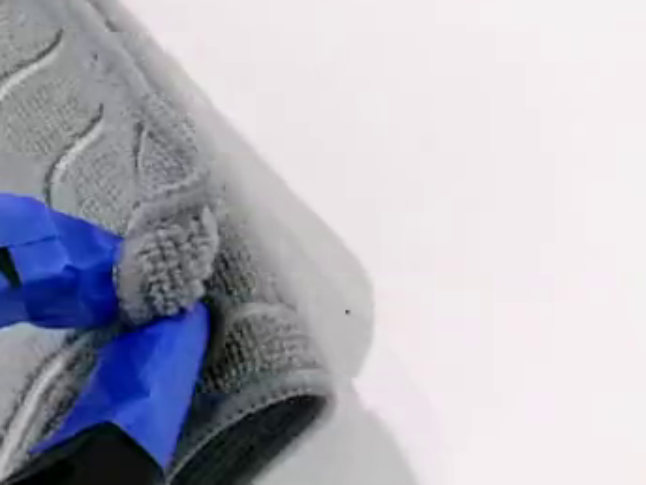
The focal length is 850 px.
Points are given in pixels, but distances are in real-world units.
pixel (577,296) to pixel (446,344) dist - 2.5 cm
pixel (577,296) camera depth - 14.5 cm
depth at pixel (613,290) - 14.2 cm
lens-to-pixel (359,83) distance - 16.4 cm
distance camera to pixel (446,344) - 15.8 cm
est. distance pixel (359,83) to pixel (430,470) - 7.4 cm
